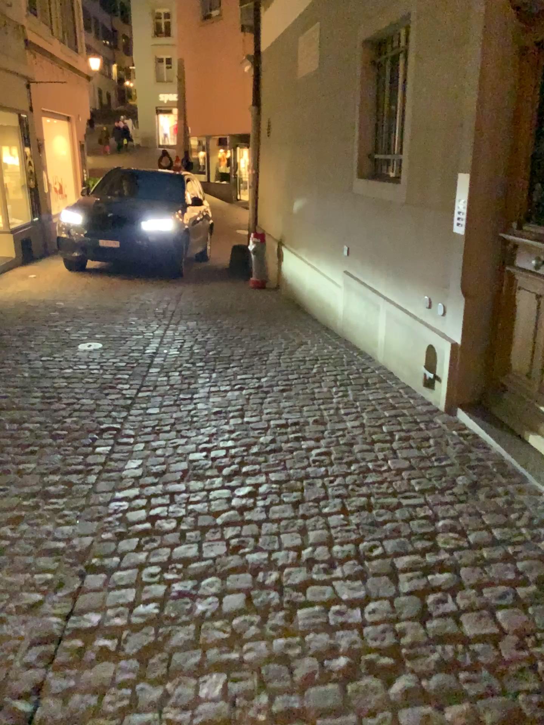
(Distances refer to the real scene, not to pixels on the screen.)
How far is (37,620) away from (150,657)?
454 millimetres

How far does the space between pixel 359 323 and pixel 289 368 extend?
82cm

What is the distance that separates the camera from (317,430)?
10.7 feet

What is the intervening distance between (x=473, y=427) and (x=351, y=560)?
133 cm

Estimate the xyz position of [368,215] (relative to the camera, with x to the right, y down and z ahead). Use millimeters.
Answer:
(755, -1080, 4629)

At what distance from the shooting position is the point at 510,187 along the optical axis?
2.95m

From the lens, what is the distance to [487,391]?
131 inches

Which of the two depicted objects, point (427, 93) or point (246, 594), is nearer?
point (246, 594)

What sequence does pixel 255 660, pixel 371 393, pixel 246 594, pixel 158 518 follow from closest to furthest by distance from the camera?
1. pixel 255 660
2. pixel 246 594
3. pixel 158 518
4. pixel 371 393

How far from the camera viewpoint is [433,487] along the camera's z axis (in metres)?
2.59

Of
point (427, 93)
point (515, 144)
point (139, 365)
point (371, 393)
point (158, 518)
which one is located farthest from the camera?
point (139, 365)

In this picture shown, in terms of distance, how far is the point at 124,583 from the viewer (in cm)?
211

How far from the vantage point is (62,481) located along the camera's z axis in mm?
2844

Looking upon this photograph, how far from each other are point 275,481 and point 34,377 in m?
2.38

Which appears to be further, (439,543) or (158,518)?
(158,518)

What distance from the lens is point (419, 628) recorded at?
5.86 ft

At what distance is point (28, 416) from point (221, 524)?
176cm

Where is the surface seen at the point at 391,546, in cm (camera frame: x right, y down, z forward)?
(44, 70, 219)

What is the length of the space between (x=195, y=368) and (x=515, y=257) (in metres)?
2.43

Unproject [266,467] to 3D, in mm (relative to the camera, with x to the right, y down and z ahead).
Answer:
(-22, 545, 2887)

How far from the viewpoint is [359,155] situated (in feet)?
16.0

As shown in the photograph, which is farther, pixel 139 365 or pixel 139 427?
pixel 139 365

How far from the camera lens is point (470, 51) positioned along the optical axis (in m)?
2.85
